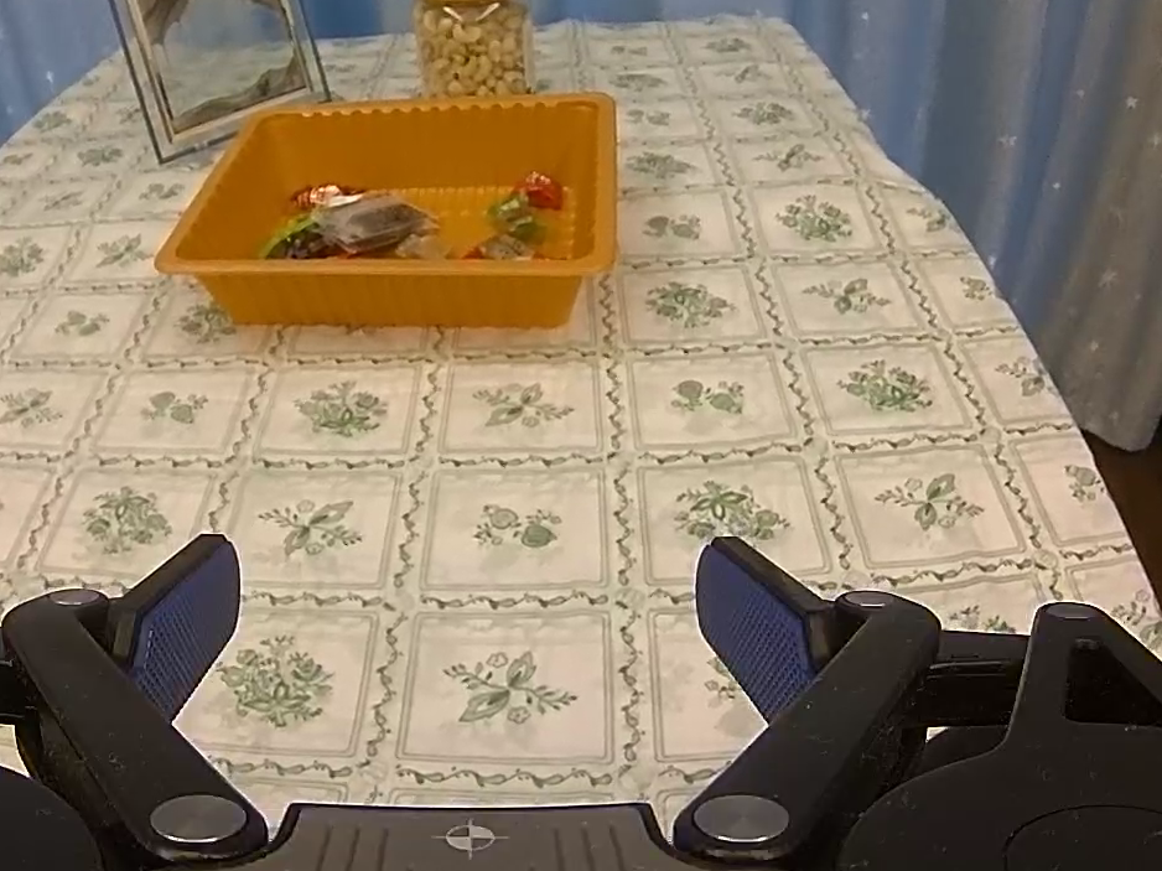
Operator: Tell me how wide the orange tray is. Measure in centimeters. A rough figure will do.
Robot: 27 cm
Operator: The orange tray — depth in centimeters? A rough figure will do.
Robot: 54 cm
